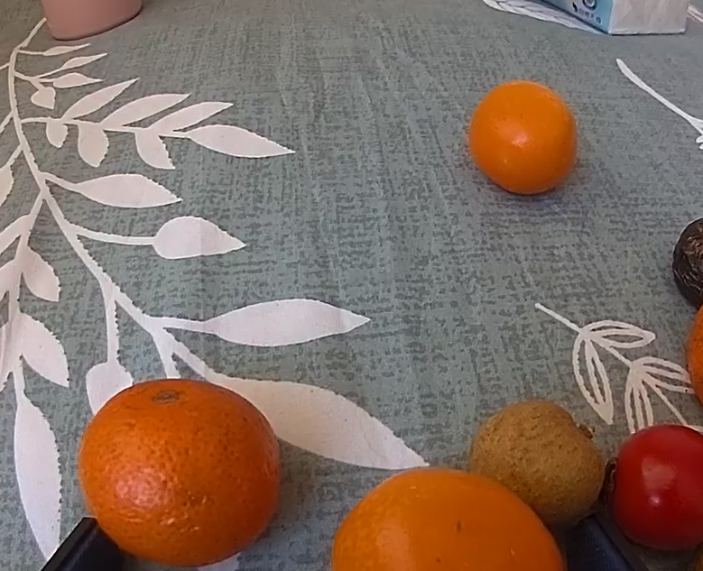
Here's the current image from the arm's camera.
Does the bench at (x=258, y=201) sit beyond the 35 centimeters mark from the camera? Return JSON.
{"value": false}
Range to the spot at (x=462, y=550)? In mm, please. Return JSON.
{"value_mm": 78}
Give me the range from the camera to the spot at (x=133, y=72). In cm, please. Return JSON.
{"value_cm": 24.6}
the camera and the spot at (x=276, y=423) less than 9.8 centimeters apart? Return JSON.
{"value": false}
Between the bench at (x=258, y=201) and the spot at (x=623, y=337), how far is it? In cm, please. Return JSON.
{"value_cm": 11.9}
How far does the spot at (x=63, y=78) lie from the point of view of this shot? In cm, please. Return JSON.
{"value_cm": 24.7}
